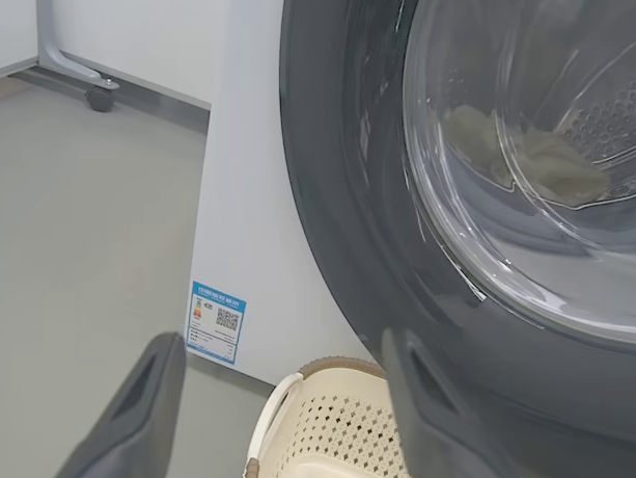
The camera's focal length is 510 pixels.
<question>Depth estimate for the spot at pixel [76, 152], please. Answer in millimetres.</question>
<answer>856 millimetres</answer>
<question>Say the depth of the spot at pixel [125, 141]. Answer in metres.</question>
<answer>0.917 metres</answer>
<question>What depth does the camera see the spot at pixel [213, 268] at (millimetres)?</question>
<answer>469 millimetres</answer>
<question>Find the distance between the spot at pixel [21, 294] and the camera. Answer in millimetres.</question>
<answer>578 millimetres</answer>
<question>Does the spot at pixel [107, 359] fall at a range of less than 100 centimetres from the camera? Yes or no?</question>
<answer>Yes</answer>
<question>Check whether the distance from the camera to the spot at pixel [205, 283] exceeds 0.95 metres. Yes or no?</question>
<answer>No</answer>
